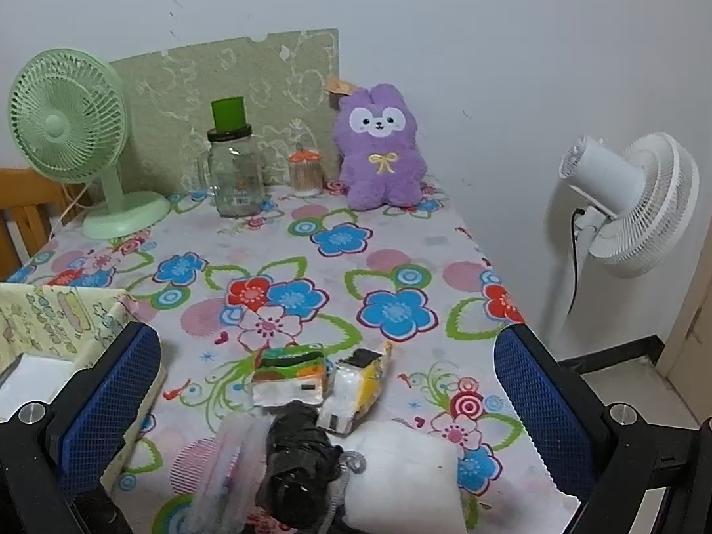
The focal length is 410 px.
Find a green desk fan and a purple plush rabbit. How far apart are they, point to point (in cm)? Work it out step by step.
Green desk fan: at (68, 118), depth ≈ 48.4 cm
Purple plush rabbit: at (375, 133), depth ≈ 62.1 cm
Gap in the image plane ≈ 44.5 cm
Depth gap = 62.1 - 48.4 = 13.7 cm
Distance = √(gap in the image plane² + depth gap²) = √(44.5² + 13.7²) = 46.6 cm
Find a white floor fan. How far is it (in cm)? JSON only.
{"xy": [641, 195], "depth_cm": 55.0}
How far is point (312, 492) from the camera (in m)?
0.172
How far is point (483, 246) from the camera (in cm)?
82.5
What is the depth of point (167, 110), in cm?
71.2
